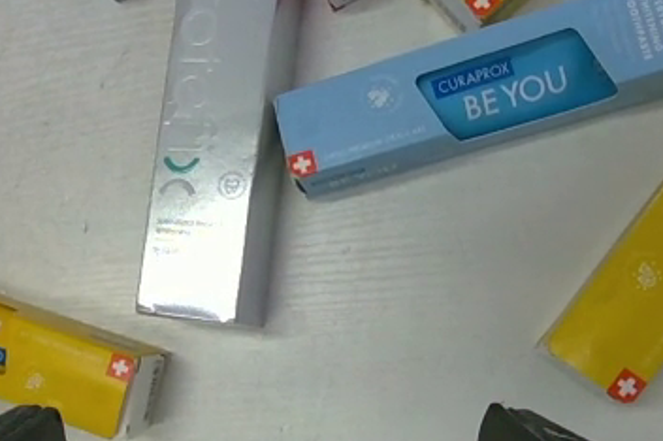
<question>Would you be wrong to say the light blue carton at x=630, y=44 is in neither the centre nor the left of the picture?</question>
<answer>No</answer>
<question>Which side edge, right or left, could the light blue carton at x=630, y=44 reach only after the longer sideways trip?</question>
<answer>Left</answer>
